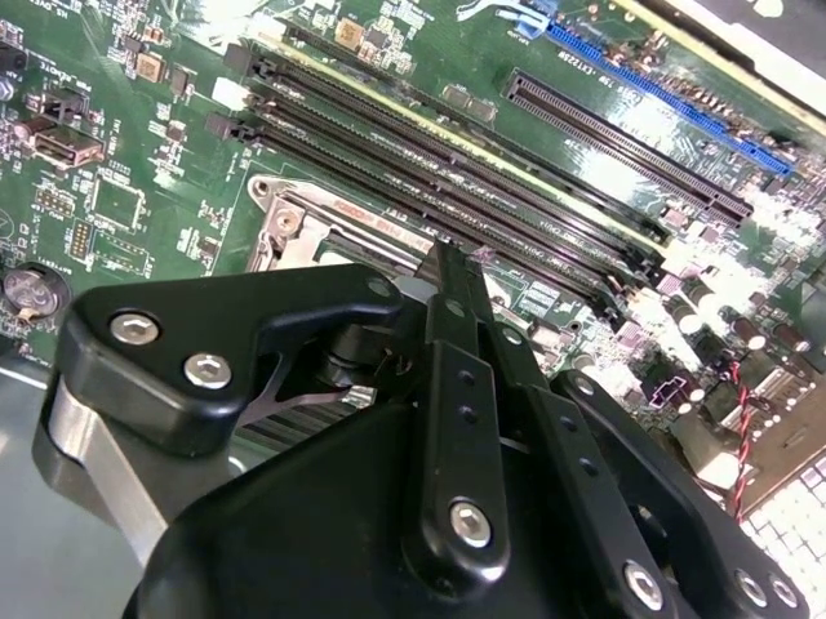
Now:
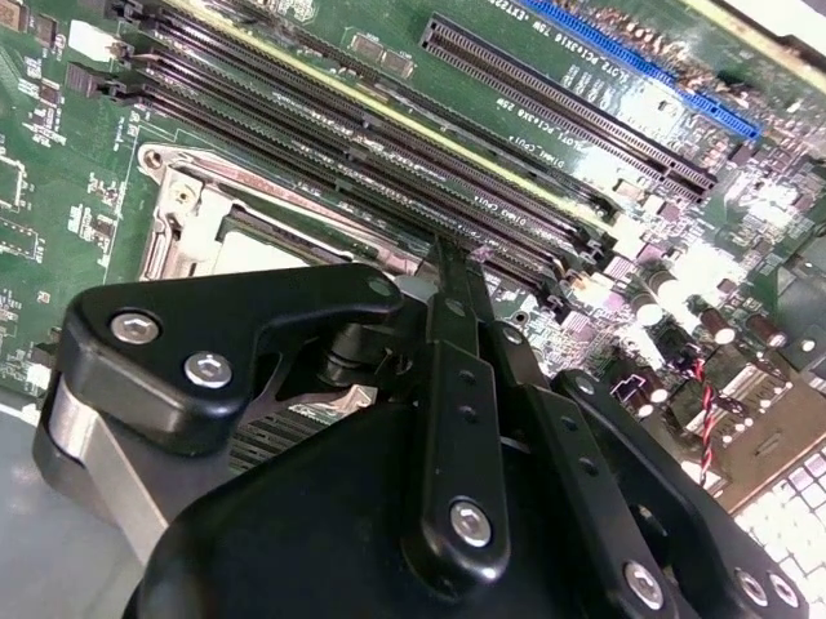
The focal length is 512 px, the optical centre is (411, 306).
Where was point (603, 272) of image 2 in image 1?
[654, 288]
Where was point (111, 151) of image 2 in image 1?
[223, 182]
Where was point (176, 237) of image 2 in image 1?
[276, 257]
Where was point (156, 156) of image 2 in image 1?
[263, 186]
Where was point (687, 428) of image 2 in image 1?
[721, 424]
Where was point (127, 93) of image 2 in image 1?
[253, 135]
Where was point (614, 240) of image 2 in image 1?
[663, 259]
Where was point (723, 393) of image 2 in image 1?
[754, 393]
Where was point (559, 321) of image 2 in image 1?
[614, 330]
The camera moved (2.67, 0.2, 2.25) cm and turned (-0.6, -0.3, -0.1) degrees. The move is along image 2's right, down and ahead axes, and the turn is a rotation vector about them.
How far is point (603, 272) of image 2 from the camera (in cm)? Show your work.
In image 1: (654, 288)
Lens distortion: small
Without the rotation = (654, 288) rotated by (0.6, 0.3, 0.1) degrees = (657, 283)
Disparity in x = 657 - 603 = 54 px
Pixels from centre = 657 - 411 = 246 px
Depth = (focal length · move right - pixels from centre · move ahead) / disparity = (512 · 2.67 - 246 · 2.25) / 54 = (1367.04 - 553.5) / 54 = 813.54 / 54 = 15.1 cm
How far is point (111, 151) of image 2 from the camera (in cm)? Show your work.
In image 1: (223, 182)
Lens distortion: small
Without the rotation = (223, 182) rotated by (0.6, 0.3, 0.1) degrees = (226, 176)
Disparity in x = 226 - 111 = 115 px
Pixels from centre = 226 - 411 = -185 px
Depth = (focal length · move right - pixels from centre · move ahead) / disparity = (512 · 2.67 - (-185) · 2.25) / 115 = (1367.04 - (-416.25)) / 115 = 1783.29 / 115 = 15.5 cm
